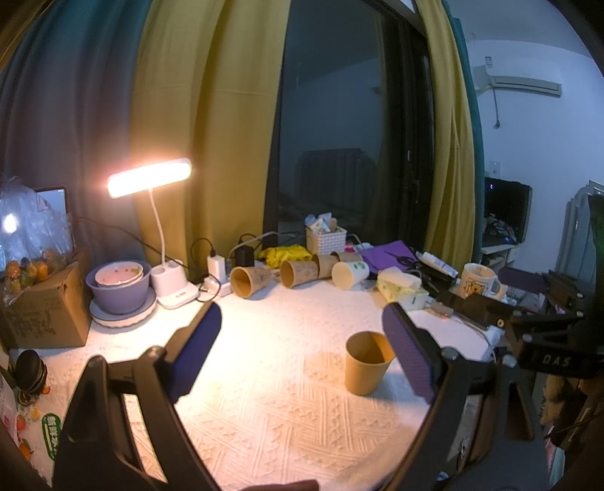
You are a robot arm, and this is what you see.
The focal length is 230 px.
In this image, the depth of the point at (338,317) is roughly 464 millimetres.
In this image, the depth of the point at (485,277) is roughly 465 millimetres.
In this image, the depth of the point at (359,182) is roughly 1029 millimetres.
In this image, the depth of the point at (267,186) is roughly 668 millimetres.
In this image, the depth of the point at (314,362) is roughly 340 millimetres.
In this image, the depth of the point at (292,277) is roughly 592 millimetres.
